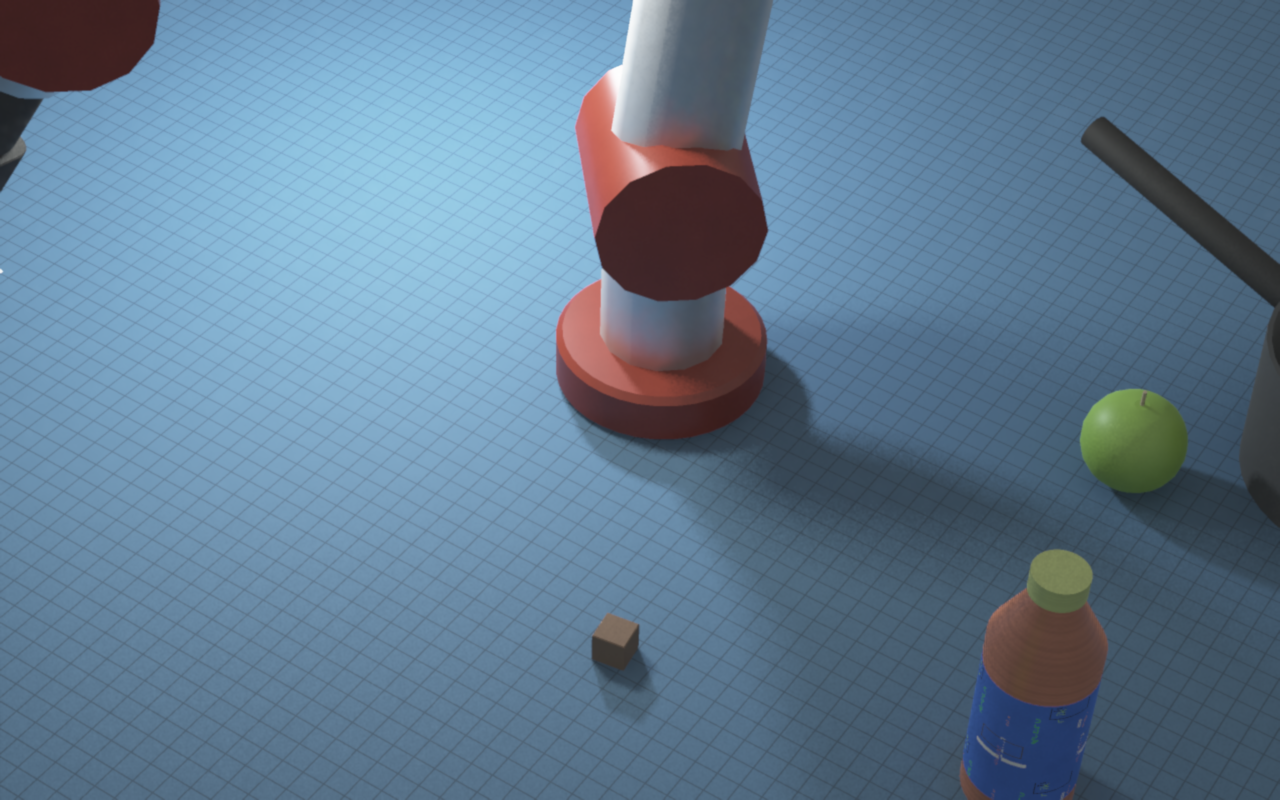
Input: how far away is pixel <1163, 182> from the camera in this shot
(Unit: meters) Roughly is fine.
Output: About 1.5 meters from the camera.
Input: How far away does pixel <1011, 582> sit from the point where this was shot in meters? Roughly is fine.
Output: It's 1.4 meters away.
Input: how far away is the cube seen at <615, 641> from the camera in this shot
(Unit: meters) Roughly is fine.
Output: Roughly 1.3 meters from the viewpoint.
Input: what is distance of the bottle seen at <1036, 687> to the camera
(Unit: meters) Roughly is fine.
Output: Depth: 1.2 meters.
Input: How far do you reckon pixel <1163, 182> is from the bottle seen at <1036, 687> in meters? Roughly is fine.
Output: I'd say 0.4 meters.
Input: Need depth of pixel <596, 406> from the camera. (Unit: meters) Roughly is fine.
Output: Its depth is about 1.5 meters.
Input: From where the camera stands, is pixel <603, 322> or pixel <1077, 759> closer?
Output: Looks like pixel <1077, 759>.
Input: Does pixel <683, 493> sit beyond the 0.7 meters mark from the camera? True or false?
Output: True.
